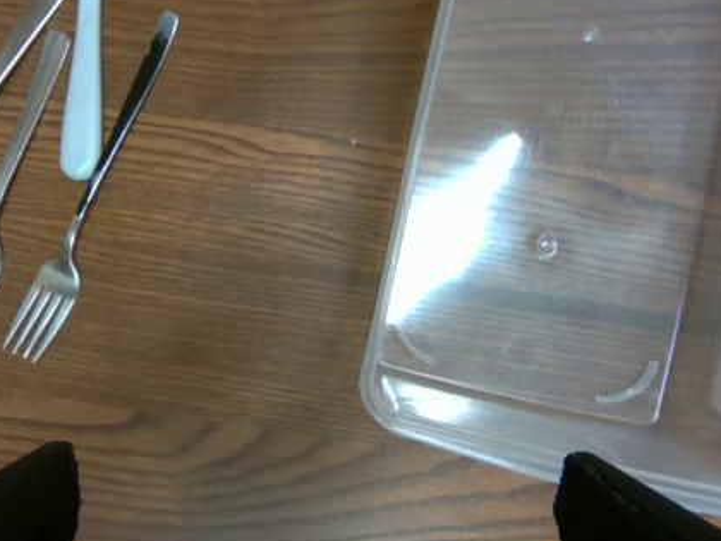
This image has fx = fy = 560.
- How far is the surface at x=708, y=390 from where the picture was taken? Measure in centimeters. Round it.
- Seen from the camera, the surface at x=708, y=390 lies at a depth of 31 cm.
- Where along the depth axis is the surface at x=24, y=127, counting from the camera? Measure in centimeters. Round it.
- The distance between the camera and the surface at x=24, y=127 comes out to 29 cm.
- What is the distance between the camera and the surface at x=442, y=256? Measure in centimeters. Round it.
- From the lens, the surface at x=442, y=256 is about 31 cm away.
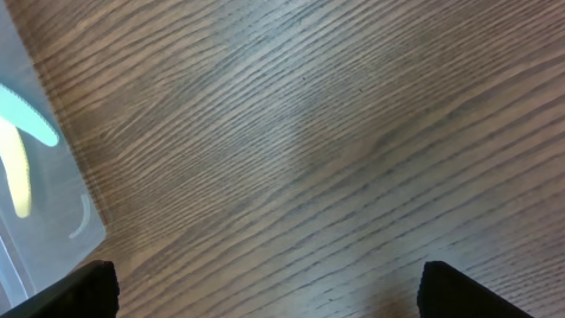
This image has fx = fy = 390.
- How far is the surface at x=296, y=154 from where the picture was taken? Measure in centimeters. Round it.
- Seen from the camera, the surface at x=296, y=154 lies at a depth of 25 cm.
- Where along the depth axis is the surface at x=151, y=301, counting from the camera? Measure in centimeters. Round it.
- The distance between the camera and the surface at x=151, y=301 comes out to 30 cm.
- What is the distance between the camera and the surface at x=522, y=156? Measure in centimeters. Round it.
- From the lens, the surface at x=522, y=156 is about 24 cm away.
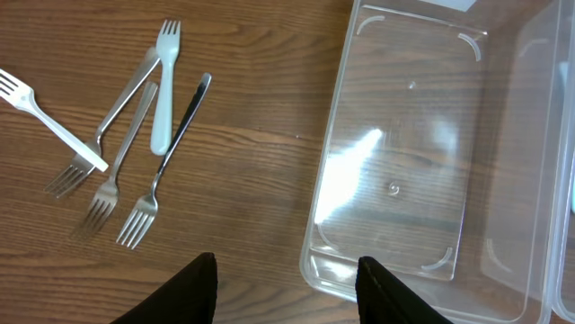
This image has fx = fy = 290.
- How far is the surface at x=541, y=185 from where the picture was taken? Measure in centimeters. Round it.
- Seen from the camera, the surface at x=541, y=185 lies at a depth of 24 cm.
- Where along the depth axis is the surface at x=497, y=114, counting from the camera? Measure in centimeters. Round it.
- The distance between the camera and the surface at x=497, y=114 comes out to 33 cm.
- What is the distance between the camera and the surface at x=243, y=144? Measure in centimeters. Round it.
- From the lens, the surface at x=243, y=144 is about 32 cm away.
